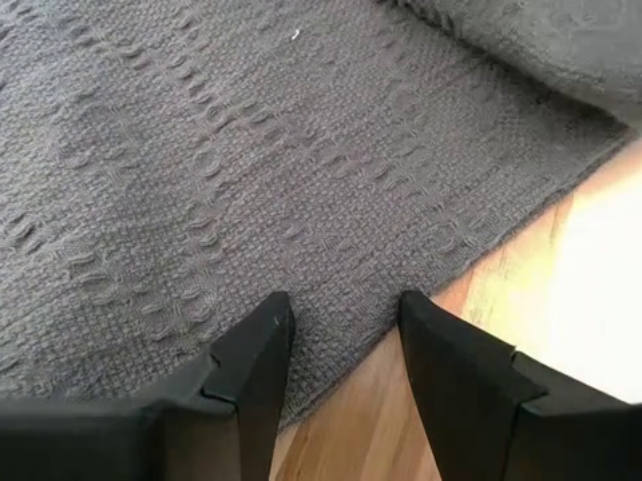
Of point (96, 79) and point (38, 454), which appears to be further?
point (96, 79)

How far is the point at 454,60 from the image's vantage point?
0.126 metres

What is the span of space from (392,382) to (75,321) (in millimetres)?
78

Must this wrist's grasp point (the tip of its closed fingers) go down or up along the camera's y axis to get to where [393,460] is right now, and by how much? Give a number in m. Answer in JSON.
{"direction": "down", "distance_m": 0.030}

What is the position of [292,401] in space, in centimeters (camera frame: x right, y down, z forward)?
(-0.7, 3.7, 10.0)

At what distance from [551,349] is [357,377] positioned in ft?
0.153

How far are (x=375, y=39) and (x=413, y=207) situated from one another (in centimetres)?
5.4

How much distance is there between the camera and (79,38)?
0.130 m

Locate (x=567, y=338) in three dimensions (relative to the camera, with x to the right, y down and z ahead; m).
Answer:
(0.058, 0.023, 0.102)

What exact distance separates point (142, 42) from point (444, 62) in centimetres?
9.0

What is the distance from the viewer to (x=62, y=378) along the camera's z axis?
0.101 meters

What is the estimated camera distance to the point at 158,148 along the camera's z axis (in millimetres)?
117

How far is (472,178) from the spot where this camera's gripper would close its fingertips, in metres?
0.049

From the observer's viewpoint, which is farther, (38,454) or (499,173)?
(499,173)

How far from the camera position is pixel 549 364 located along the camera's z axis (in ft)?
0.335

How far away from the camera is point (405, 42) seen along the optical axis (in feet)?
0.419

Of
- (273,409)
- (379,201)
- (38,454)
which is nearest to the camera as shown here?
(38,454)

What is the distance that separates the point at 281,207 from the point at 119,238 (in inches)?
1.65

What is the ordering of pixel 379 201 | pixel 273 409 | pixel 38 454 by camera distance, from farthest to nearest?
pixel 379 201 > pixel 273 409 > pixel 38 454

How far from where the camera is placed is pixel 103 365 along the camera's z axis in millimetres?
103

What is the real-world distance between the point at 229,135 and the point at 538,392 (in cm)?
9.4

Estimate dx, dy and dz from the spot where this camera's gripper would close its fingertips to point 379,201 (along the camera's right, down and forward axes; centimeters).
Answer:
(0.8, -3.0, 0.4)

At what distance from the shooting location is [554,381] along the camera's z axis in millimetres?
65

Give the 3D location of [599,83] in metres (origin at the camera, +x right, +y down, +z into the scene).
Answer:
(0.070, -0.040, 0.110)

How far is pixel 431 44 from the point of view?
0.127 meters

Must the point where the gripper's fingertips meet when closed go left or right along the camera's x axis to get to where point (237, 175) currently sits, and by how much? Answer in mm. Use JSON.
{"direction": "left", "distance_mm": 30}

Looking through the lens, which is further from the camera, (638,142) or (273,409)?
(638,142)
